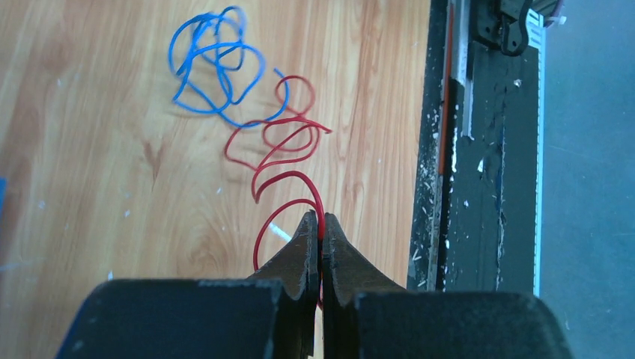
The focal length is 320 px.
Question: Which is the more faraway one, the spot at (25, 232) or the spot at (557, 286)?
Answer: the spot at (557, 286)

Question: Determine the distance from the spot at (25, 232) to the spot at (557, 286). Give it in mm.
Answer: 451 mm

Question: Which is nearer to the camera, would you say: the spot at (571, 295) or the spot at (137, 98)?
Answer: the spot at (137, 98)

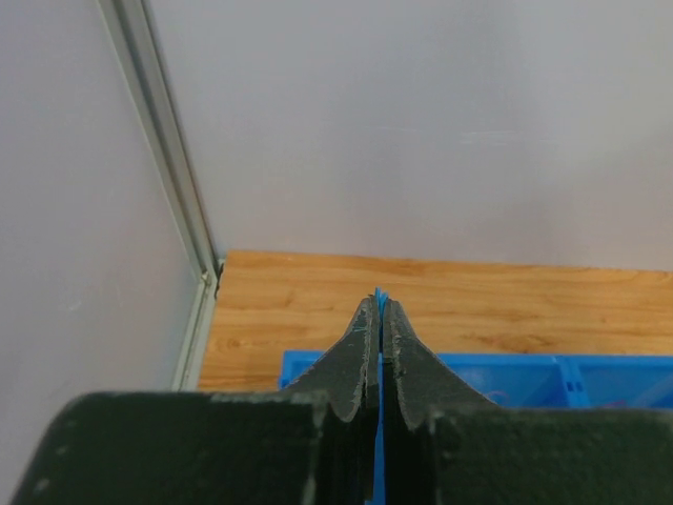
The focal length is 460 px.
Question: Which is the more faraway one, the spot at (140, 215) or the spot at (598, 332)?
Answer: the spot at (598, 332)

Question: Determine the distance from the spot at (583, 124) to the spot at (314, 79). Give it in mm.
Answer: 301 mm

Question: Which is nearer to the camera, would you say: the spot at (314, 79) or the spot at (661, 263)?
Answer: the spot at (314, 79)

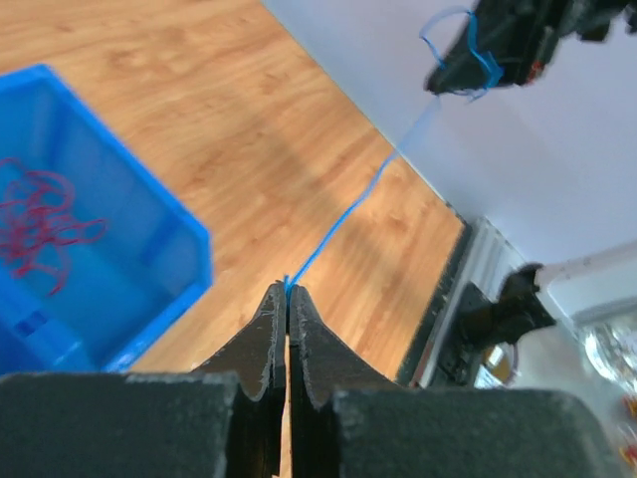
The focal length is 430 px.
Question: Which is the more faraway one, the spot at (132, 53) or the spot at (261, 45)?
Answer: the spot at (261, 45)

Question: Determine the distance from the spot at (132, 53) to the spot at (548, 202). Give it in mm.
Answer: 774 mm

Question: Which is nearer to the camera, would you say: the spot at (548, 202) or the spot at (70, 195)?
Answer: the spot at (70, 195)

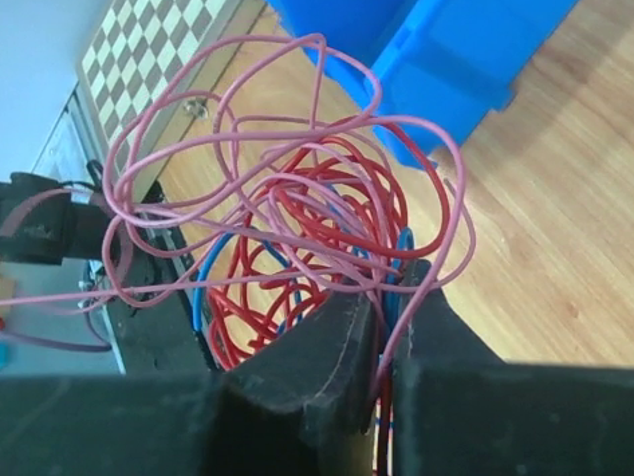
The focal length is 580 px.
Question: Which is the more faraway one, the spot at (577, 39) or the spot at (23, 63)?
Answer: the spot at (23, 63)

Question: Determine the distance from the spot at (577, 39) to the spot at (590, 118). Give it in mm.
Answer: 54 mm

Question: Which is nearer to the camera, would you say: the spot at (476, 369) or the spot at (590, 118)?
Answer: the spot at (476, 369)

